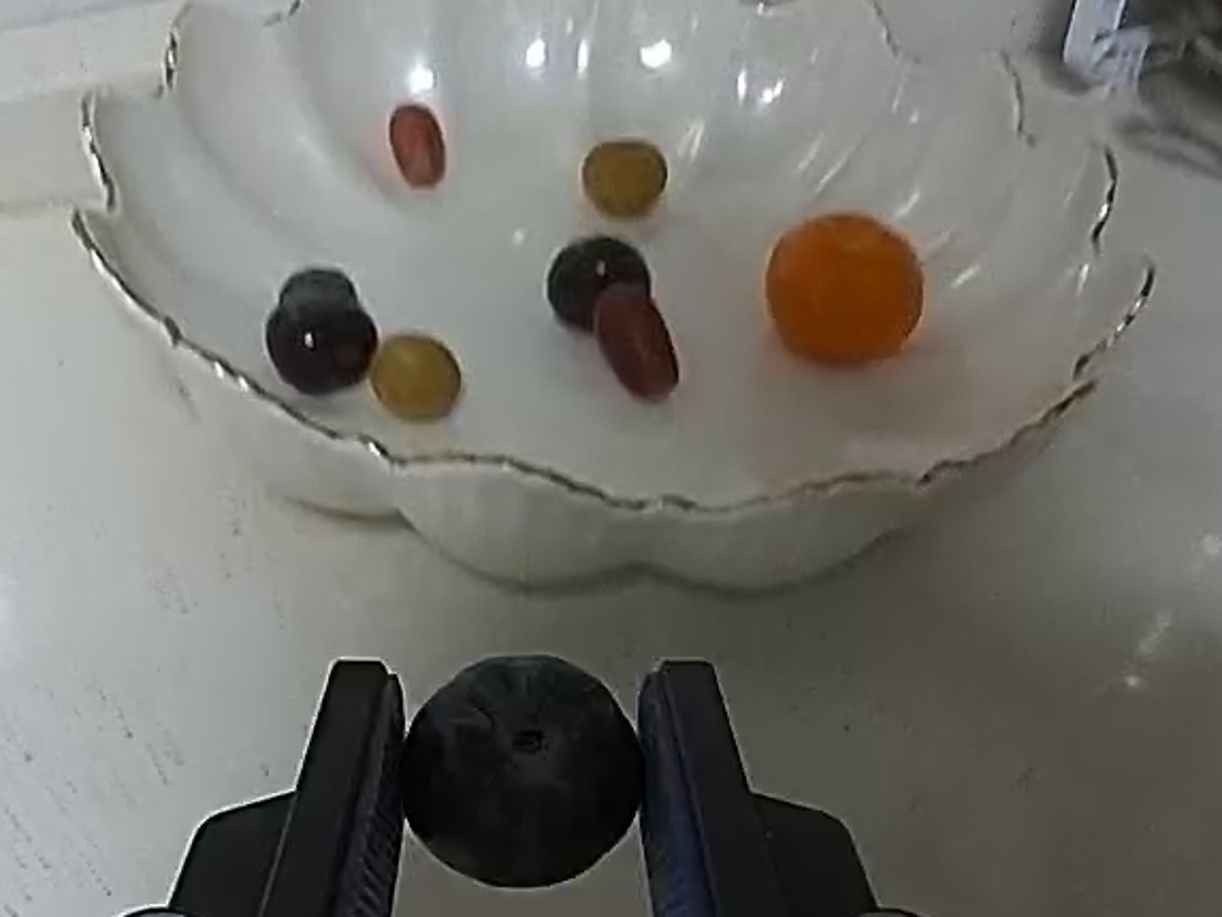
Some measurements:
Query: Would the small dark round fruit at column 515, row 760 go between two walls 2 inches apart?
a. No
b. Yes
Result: b. Yes
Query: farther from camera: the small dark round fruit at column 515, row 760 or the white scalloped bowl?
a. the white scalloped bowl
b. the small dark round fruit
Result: a. the white scalloped bowl
